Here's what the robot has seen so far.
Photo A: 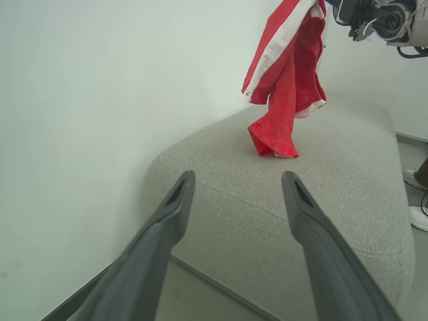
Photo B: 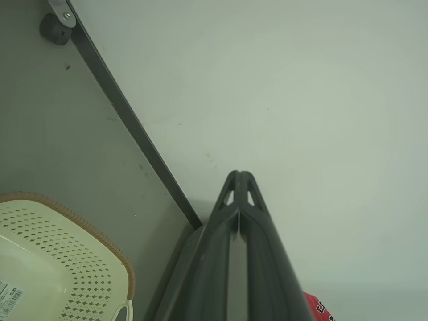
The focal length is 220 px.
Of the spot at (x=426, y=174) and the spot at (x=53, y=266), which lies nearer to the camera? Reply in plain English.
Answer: The spot at (x=53, y=266) is the nearer one.
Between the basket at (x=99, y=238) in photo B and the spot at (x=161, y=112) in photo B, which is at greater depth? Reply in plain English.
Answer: the spot at (x=161, y=112) in photo B
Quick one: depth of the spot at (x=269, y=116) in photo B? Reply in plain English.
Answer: About 0.559 m from the camera.
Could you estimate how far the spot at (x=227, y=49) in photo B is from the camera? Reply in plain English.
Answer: Estimated at 0.499 m.
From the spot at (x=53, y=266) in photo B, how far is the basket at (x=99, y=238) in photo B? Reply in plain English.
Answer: It comes to 0.128 m.
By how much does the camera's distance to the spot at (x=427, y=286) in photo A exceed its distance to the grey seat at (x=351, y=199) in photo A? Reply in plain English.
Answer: Around 0.198 m deeper.
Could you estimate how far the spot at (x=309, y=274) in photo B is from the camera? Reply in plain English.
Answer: Looks like 0.888 m.
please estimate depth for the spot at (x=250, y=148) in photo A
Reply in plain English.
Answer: 0.484 m or so.
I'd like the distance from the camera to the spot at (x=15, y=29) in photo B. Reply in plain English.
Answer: Roughly 0.453 m from the viewpoint.
